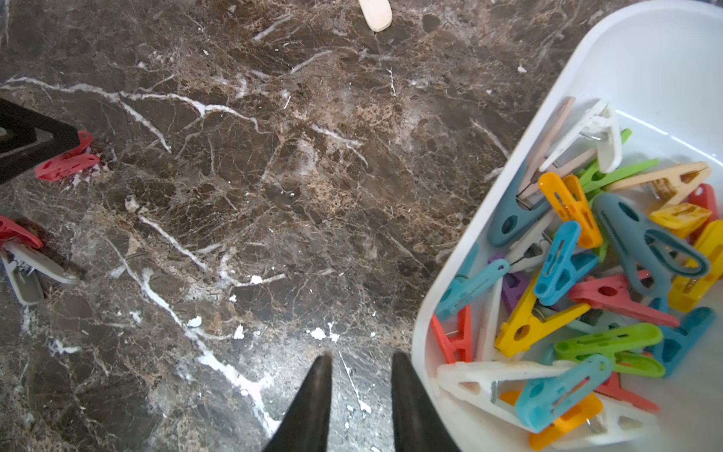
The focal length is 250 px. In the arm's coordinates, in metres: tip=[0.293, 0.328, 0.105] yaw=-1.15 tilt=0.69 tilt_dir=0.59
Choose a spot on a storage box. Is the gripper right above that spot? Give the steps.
Storage box: pixel (645, 59)
Where the gripper would land: (378, 328)
Error right in the picture ≈ 0.165 m
Error up in the picture ≈ 0.155 m
Picture right, in the arm's axes = (cos(yaw), sin(yaw)) = (cos(-1.15), sin(-1.15)) = (0.408, -0.913)
Picture up, in the arm's axes = (-sin(yaw), cos(yaw)) = (0.913, 0.408)
Move = error right × picture right + error up × picture up = 0.165 × (0.408, -0.913) + 0.155 × (0.913, 0.408) = (0.209, -0.087) m
Target = tip + move = (0.293, 0.328) + (0.209, -0.087) = (0.502, 0.241) m
Distance to move = √(0.209² + (-0.087)²) = 0.226 m
Lined up (within 0.02 m)? 0.226 ≥ 0.02, so no
